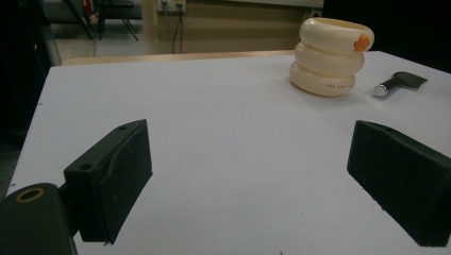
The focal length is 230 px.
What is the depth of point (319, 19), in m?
0.363
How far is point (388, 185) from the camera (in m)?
0.079
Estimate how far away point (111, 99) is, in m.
0.291
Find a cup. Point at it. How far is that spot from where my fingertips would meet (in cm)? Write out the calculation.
Where the fingertips would meet: at (245, 142), depth ≈ 11.4 cm
Cup: at (337, 39), depth ≈ 30.5 cm
Ahead = object depth − fingertip depth = 30.5 − 11.4 = 19.1 cm
Right of the fingertips ≈ 14.0 cm
Down from the fingertips ≈ -12.4 cm
Total distance = √(ahead² + right² + down²) = √(19.1² + 14.0² + (-12.4)²) = 26.7 cm
